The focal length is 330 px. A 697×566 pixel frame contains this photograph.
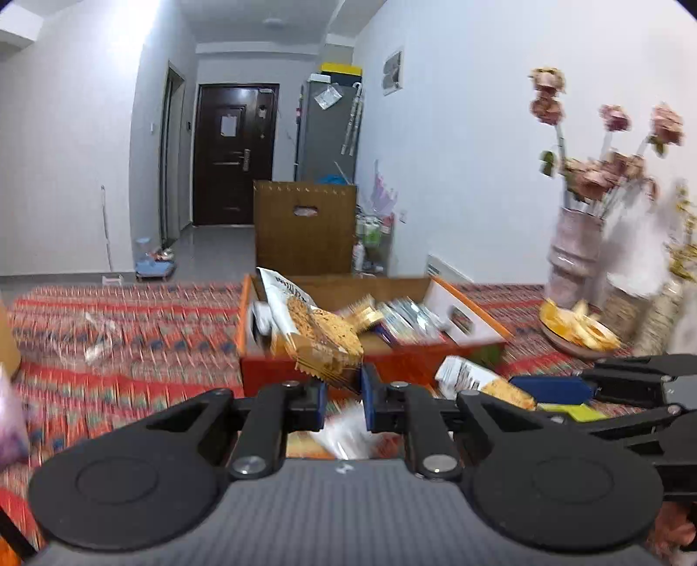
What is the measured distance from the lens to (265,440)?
67 mm

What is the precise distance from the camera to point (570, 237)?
0.60m

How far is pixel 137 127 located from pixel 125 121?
17.6cm

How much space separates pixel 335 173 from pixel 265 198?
1.92 metres

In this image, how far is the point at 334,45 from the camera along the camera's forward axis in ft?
9.40

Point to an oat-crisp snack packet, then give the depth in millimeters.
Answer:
(314, 330), 138 millimeters

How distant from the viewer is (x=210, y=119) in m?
3.75

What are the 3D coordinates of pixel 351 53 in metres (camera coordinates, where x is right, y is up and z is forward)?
(0.047, 2.609, 2.911)

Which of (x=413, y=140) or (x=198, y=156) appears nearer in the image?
(x=413, y=140)

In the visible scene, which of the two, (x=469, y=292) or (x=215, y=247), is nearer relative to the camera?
(x=469, y=292)

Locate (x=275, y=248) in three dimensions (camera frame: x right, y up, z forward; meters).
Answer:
(-0.257, 0.149, 1.149)

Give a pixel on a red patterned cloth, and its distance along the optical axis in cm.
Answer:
(130, 348), 36.7 cm

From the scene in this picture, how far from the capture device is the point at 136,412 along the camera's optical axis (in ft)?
0.89

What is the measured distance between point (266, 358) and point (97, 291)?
1.576 ft

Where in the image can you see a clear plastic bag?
[87,335]

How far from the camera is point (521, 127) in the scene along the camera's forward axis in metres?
0.90

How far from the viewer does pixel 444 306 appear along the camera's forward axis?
518mm

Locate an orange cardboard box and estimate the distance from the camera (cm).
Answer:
(392, 365), 33.0 cm

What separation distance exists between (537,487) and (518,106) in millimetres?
1224

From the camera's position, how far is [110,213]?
2.05 m

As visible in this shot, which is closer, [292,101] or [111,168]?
[111,168]
